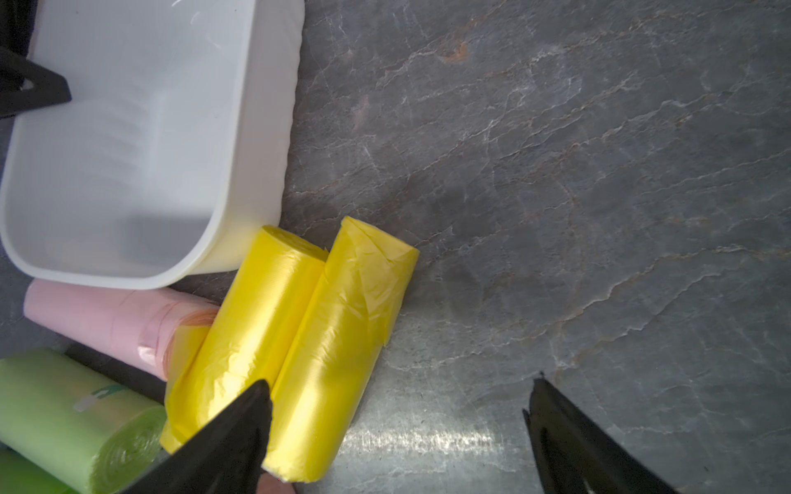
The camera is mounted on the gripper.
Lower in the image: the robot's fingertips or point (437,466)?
Point (437,466)

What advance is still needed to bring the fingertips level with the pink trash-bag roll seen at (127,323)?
0.062 m

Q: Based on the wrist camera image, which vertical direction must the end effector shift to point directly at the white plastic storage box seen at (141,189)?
Up

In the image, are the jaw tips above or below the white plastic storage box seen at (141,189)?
Below

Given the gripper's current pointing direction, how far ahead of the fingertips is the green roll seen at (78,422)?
0.045 m

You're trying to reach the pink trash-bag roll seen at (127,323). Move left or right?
Left

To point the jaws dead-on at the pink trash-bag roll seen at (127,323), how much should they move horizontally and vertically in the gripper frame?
0.160 m to the left, then 0.025 m down

